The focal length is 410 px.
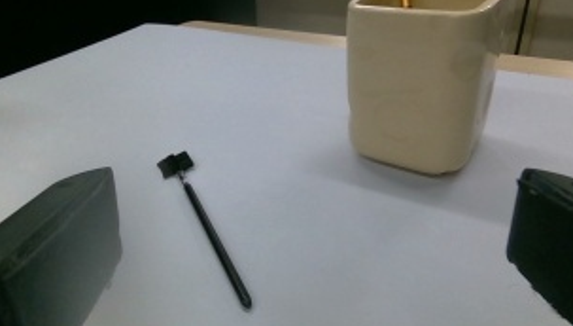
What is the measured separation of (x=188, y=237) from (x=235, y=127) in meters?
0.136

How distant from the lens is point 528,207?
83mm

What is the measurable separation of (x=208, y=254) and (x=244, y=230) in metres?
0.027

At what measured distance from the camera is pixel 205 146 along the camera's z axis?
342mm

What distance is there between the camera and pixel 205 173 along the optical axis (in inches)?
12.15

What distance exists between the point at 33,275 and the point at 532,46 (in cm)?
159.5

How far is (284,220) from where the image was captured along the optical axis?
0.258 meters

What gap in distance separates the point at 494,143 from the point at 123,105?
0.351 metres

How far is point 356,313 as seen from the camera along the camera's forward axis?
19.9 cm

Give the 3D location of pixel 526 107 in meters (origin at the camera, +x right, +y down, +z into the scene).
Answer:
(0.200, -0.047, 0.345)

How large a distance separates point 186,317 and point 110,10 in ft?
3.369

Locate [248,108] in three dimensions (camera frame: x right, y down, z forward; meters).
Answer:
(-0.036, -0.052, 0.392)

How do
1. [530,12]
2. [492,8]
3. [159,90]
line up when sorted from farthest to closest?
[530,12] > [159,90] > [492,8]

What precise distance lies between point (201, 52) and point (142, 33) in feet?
0.586

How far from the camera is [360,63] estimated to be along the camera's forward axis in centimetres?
25.8

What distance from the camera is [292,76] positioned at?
44.6 centimetres

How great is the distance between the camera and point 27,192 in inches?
12.19

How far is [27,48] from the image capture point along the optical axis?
0.887 m

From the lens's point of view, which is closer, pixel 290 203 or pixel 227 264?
pixel 227 264

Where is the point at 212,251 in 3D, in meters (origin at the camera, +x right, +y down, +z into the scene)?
(-0.044, 0.052, 0.242)

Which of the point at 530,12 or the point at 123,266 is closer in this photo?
the point at 123,266

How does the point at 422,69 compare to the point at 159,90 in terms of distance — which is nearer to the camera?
the point at 422,69

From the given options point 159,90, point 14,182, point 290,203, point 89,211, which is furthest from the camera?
point 159,90
